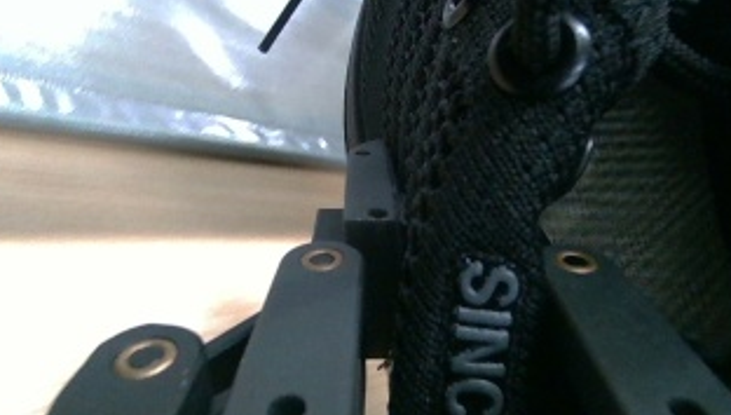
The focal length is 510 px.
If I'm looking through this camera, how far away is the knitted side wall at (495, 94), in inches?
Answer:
about 2.7 inches
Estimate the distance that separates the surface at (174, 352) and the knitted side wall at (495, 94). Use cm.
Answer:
about 5.3 centimeters
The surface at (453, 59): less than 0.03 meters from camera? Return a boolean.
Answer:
false
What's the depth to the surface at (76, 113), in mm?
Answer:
about 248 millimeters
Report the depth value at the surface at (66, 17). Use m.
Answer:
about 0.277 meters
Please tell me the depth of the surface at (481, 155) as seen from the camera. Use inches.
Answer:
about 2.7 inches
